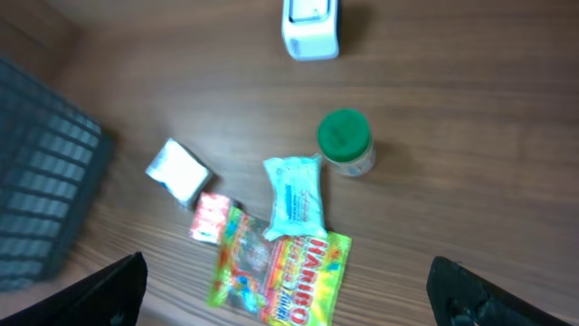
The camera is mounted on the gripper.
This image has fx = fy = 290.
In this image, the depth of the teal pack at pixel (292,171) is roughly forty-three centimetres.
